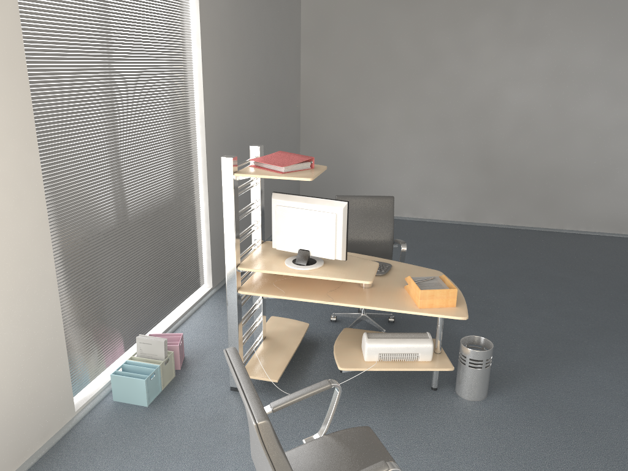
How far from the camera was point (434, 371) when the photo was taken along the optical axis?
3622mm

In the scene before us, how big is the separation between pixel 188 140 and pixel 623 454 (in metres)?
3.78

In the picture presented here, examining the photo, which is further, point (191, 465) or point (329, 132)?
point (329, 132)

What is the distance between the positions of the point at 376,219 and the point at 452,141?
10.6 ft

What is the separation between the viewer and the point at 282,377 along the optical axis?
12.4ft

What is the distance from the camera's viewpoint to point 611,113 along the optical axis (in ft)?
21.9

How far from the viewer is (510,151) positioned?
7.08m

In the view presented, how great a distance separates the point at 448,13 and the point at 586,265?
11.4 ft

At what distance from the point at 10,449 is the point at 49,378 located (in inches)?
15.5

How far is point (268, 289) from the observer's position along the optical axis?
342 cm

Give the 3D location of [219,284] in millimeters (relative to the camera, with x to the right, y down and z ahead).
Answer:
(-916, 474, 5291)

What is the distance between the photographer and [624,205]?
6935 millimetres

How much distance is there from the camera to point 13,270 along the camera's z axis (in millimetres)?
2728

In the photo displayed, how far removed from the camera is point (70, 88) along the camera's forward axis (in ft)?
10.2

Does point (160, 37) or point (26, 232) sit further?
point (160, 37)

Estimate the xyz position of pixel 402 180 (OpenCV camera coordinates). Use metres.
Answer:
(1.23, -0.76, 7.54)

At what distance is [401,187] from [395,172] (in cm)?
22

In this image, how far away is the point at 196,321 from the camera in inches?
181

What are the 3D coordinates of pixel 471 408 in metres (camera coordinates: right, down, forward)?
(1.01, 1.11, 3.48)

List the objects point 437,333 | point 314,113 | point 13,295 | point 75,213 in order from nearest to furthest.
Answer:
point 13,295 → point 75,213 → point 437,333 → point 314,113

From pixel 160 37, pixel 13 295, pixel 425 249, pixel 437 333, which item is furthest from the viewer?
pixel 425 249

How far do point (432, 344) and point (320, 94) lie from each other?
487cm

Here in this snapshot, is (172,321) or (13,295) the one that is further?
(172,321)
